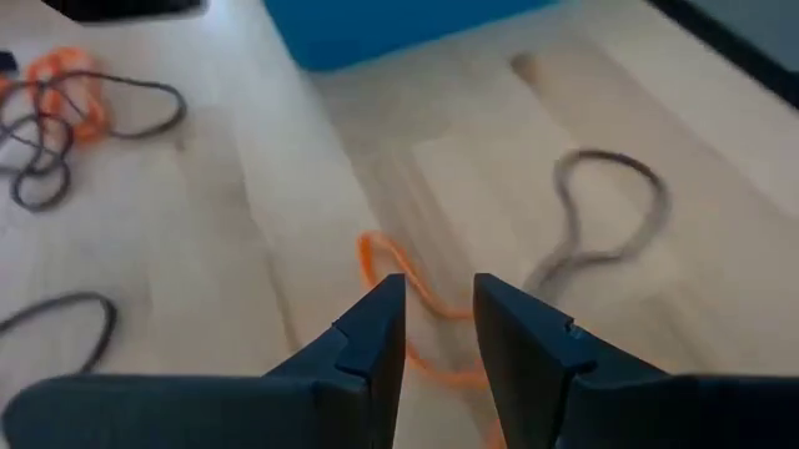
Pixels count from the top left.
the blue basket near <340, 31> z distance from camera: 7.7 inches
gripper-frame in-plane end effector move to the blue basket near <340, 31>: left by 1.6 inches, up by 3.1 inches
